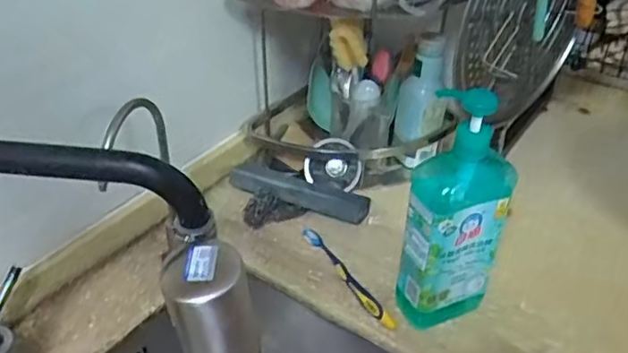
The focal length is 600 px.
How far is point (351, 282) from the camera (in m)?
0.731
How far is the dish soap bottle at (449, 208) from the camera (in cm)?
62.5
